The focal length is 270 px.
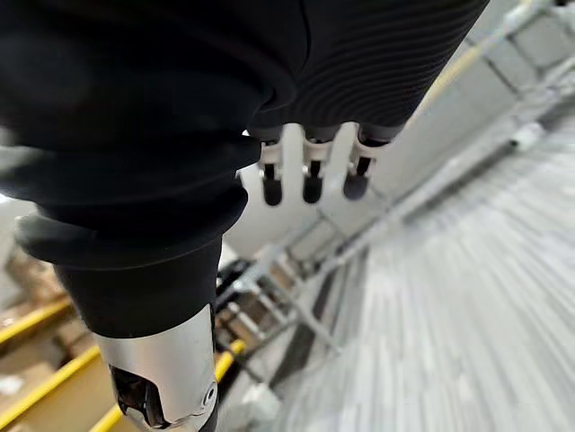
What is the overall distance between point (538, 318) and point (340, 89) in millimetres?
1015

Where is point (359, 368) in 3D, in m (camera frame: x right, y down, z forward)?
(0.332, 0.608, 1.174)

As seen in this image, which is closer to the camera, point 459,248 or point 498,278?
point 498,278

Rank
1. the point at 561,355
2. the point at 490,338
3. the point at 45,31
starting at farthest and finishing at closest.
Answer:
1. the point at 490,338
2. the point at 561,355
3. the point at 45,31

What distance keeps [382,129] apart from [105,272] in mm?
98

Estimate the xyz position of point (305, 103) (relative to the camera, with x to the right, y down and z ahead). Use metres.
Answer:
(0.007, -0.038, 0.084)

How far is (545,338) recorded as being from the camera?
699 millimetres

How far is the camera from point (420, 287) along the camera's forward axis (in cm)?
130.9

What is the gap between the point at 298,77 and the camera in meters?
0.069

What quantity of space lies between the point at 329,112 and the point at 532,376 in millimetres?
912

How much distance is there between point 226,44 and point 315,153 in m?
0.110

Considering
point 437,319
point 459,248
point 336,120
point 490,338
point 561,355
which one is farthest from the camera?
point 459,248

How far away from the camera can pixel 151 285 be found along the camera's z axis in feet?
0.215

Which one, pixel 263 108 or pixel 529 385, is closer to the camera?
pixel 263 108

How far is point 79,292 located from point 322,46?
8.1cm

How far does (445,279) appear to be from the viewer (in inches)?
48.15

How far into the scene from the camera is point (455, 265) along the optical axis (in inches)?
49.21

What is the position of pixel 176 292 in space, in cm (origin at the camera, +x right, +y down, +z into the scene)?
(-2.7, 1.7, 7.0)

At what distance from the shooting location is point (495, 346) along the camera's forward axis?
2.600 feet

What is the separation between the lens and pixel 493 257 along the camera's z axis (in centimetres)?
110.8

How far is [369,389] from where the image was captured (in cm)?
104.1

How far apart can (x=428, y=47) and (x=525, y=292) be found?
1.112 meters

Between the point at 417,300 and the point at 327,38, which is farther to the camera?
the point at 417,300
